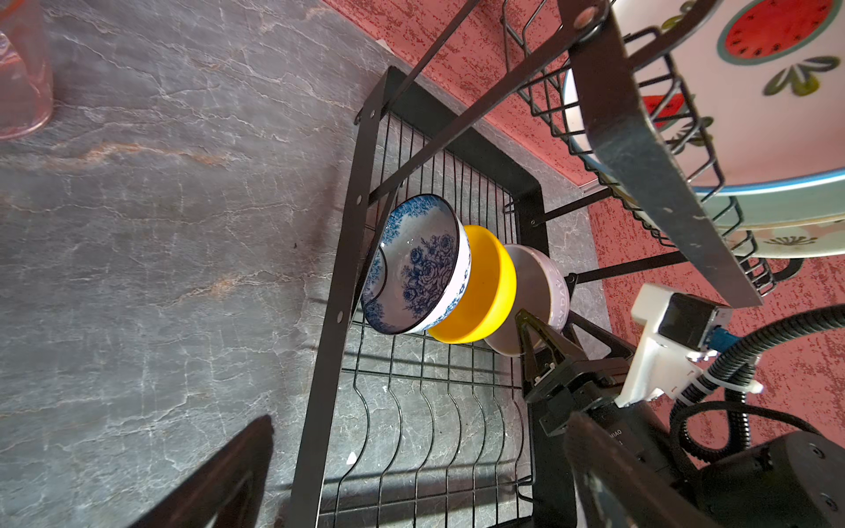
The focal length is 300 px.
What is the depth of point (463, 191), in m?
0.436
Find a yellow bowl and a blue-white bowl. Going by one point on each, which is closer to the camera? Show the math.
Yellow bowl: at (476, 317), depth ≈ 25.5 cm
Blue-white bowl: at (418, 277), depth ≈ 29.8 cm
Compare the depths: 25.5 < 29.8
Closer: yellow bowl
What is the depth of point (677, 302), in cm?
20.7
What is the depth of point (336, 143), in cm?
32.6
